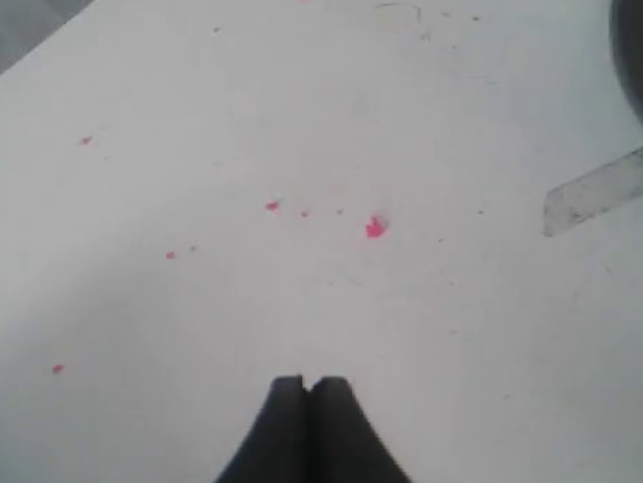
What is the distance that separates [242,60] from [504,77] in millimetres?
164

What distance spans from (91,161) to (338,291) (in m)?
0.202

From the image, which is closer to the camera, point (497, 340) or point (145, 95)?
point (497, 340)

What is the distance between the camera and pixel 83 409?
13.37 inches

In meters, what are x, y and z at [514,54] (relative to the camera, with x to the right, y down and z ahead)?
(0.098, -0.095, 0.360)

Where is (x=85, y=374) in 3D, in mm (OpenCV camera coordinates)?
(-119, 67, 349)

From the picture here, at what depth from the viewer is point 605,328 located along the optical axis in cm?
27.2

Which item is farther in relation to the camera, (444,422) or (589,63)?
(589,63)

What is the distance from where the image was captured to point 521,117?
338mm

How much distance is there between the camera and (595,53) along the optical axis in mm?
342

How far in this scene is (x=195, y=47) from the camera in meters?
0.456

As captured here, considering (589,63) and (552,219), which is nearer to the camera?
(552,219)

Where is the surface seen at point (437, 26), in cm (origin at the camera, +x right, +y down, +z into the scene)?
(6.4, -11.9, 39.0)

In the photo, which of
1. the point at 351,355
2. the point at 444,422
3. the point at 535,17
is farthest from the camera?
the point at 535,17

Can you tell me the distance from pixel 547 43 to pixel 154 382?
10.07 inches

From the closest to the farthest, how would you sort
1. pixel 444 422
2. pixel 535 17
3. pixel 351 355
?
pixel 444 422 < pixel 351 355 < pixel 535 17

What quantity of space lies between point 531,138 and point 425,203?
2.26 inches

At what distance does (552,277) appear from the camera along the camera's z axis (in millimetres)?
290

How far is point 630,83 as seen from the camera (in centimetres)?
32.1

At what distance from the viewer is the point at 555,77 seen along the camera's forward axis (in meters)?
0.343

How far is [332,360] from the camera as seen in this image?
1.002 ft

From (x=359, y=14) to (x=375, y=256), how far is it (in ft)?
0.553

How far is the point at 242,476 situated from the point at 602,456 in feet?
0.665
